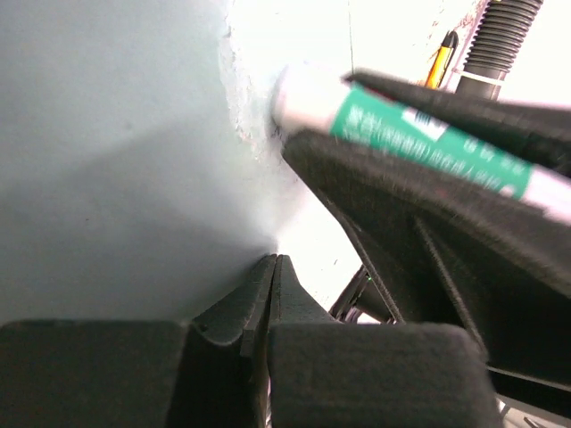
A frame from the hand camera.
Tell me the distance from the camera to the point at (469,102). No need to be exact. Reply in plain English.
About 0.09 m.
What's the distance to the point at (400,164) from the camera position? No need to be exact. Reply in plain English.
I'd estimate 0.08 m.
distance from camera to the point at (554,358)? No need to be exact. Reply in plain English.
Around 0.09 m.
